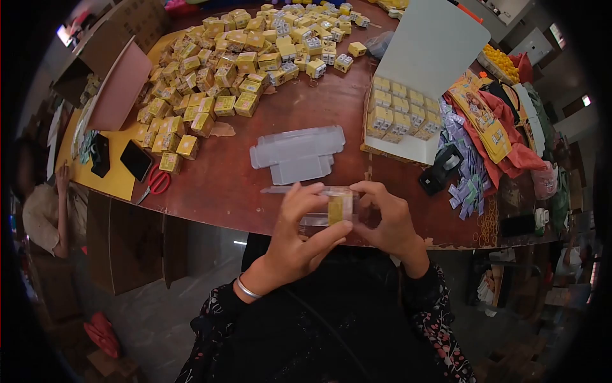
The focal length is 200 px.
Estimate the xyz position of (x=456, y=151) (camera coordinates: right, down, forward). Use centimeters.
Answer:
(39.7, -11.5, 41.2)

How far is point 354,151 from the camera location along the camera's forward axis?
0.465 m

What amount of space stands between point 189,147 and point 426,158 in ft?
2.043

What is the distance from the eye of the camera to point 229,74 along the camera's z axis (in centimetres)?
38.0

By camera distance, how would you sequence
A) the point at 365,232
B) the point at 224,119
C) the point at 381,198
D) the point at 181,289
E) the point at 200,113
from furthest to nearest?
the point at 181,289 → the point at 224,119 → the point at 200,113 → the point at 365,232 → the point at 381,198

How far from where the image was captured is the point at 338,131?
448 millimetres

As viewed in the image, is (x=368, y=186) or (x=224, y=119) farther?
(x=224, y=119)

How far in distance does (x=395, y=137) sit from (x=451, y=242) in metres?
0.347

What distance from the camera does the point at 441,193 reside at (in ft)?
1.521

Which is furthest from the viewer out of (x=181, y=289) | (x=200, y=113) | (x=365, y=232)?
(x=181, y=289)

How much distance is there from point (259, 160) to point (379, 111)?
29.2 centimetres

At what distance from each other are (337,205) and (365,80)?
465 millimetres

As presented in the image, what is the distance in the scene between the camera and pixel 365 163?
0.464 m

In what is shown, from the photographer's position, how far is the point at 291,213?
0.216 m

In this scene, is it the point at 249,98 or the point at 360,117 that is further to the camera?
the point at 360,117

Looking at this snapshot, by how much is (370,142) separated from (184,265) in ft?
3.702

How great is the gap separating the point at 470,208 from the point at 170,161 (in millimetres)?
847

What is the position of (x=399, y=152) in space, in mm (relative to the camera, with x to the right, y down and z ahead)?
(234, -110, 464)

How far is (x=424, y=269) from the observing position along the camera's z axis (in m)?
0.281

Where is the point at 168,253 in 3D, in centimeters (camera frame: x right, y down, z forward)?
(-67.6, 28.1, 72.4)

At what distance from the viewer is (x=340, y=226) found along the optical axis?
0.215 m

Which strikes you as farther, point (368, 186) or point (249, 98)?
point (249, 98)

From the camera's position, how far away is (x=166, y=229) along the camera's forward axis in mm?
707
